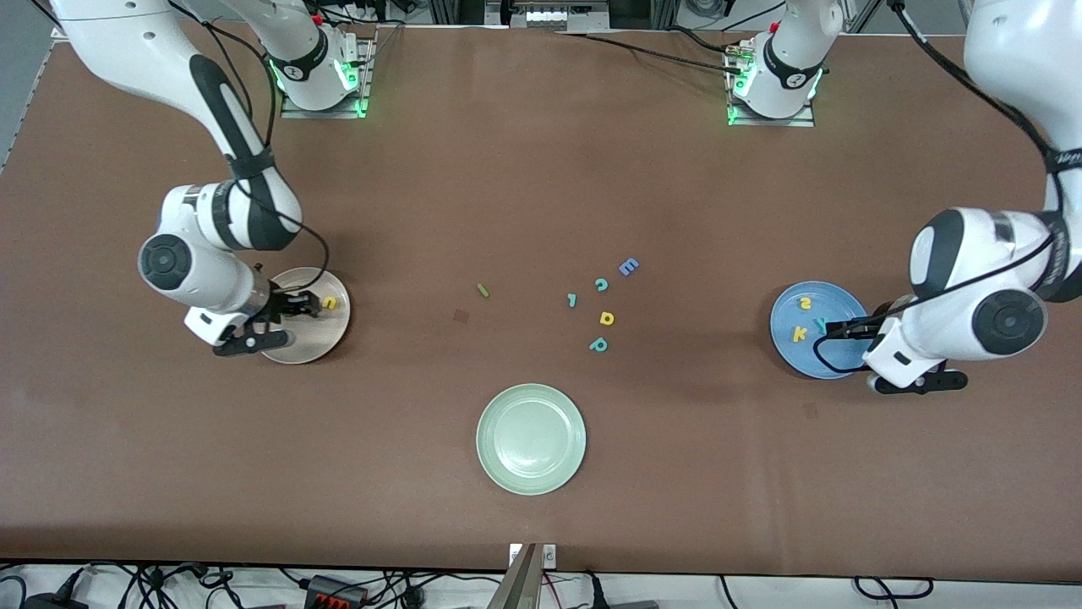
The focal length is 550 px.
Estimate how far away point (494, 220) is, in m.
1.183
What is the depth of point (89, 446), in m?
1.022
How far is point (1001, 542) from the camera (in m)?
0.972
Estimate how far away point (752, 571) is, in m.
0.957
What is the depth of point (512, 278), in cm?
113.9
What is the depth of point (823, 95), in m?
1.280
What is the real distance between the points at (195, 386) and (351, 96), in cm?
72.0
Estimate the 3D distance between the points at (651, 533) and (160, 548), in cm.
86.3
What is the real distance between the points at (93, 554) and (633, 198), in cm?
121.1
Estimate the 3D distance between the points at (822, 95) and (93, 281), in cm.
163.9
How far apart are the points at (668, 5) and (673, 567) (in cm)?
195.2
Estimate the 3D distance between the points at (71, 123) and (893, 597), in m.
1.935
